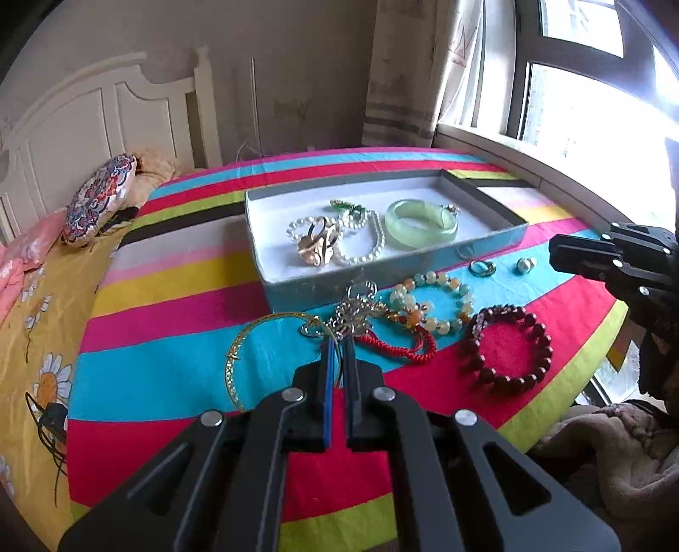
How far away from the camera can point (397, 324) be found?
0.572ft

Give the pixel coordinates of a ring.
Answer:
(483,267)

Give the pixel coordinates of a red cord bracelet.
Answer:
(407, 346)

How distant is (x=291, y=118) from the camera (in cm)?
96.4

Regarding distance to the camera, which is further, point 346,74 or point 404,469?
point 346,74

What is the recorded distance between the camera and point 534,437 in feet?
0.339

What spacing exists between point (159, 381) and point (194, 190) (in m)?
0.342

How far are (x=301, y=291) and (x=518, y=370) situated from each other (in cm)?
16.2

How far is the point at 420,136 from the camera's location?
723mm

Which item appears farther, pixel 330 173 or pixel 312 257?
pixel 330 173

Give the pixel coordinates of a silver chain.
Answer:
[354, 312]

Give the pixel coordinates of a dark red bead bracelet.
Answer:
[507,344]

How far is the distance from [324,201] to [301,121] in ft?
3.002

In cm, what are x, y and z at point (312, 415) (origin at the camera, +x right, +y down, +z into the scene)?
(-0.8, 4.3, 7.5)

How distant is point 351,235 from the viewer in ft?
0.830

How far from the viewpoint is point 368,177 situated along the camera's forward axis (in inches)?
12.63

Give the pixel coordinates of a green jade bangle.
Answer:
(419, 223)

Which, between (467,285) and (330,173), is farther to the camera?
(330,173)

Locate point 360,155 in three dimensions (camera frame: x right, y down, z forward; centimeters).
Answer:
(4.6, -25.1, 49.2)

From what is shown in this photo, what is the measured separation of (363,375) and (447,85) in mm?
867

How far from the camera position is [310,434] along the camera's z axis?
67 mm

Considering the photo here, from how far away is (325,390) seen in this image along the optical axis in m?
0.083

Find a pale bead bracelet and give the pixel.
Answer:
(437,304)
